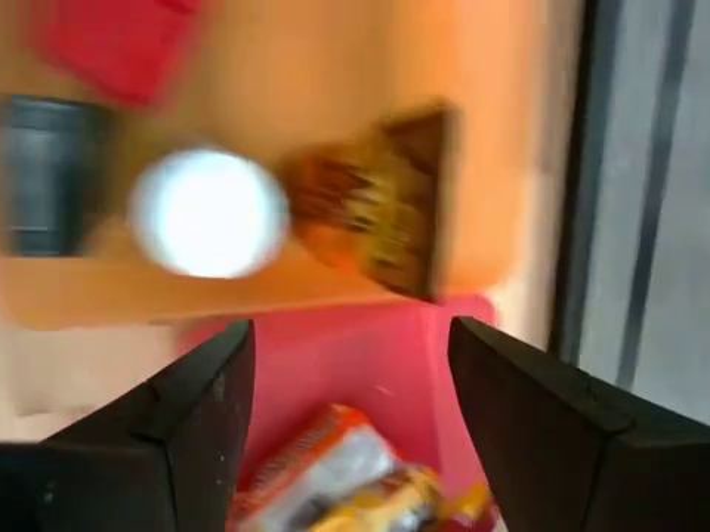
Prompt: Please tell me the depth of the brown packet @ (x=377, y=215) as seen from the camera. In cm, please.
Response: 21.2 cm

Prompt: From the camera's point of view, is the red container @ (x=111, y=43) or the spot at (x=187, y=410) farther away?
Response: the red container @ (x=111, y=43)

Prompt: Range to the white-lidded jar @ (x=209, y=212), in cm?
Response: 16.3 cm

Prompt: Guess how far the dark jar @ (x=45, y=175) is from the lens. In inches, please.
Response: 6.4 in

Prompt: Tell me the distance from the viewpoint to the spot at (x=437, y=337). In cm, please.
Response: 34.7 cm

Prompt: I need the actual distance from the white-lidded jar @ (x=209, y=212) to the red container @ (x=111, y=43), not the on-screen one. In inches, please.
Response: 2.7 in

